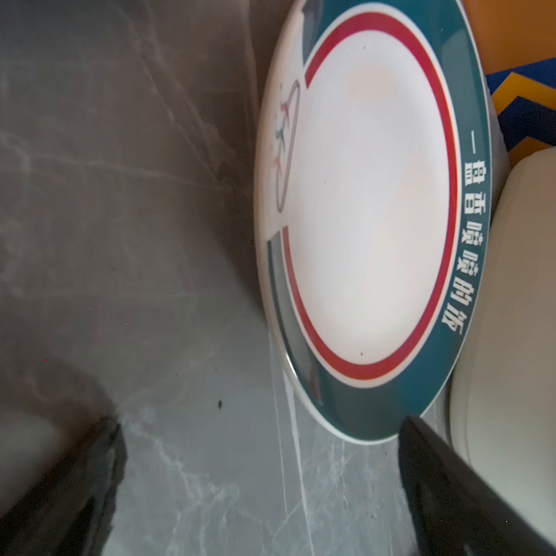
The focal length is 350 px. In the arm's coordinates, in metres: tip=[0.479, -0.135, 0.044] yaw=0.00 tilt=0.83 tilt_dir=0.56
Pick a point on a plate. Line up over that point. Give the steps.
Plate: at (375, 134)
Where the gripper would land: (196, 399)
Gap right in the image ≈ 0.097 m
Gap up in the image ≈ 0.093 m
Image right, in the arm's axes = (cos(yaw), sin(yaw)) = (cos(0.00), sin(0.00)) = (1.000, 0.000)
Image up, in the arm's axes = (-sin(yaw), cos(yaw)) = (0.000, 1.000)
Move = gap right · image right + gap up · image up = 0.097 · (1.000, 0.000) + 0.093 · (0.000, 1.000) = (0.097, 0.093) m
New position = tip + move = (0.479, -0.135) + (0.097, 0.093) = (0.576, -0.042) m
Length of the move = √(0.097² + 0.093²) = 0.134 m
Lined up before the move (within 0.02 m)? 0.134 ≥ 0.02, so no
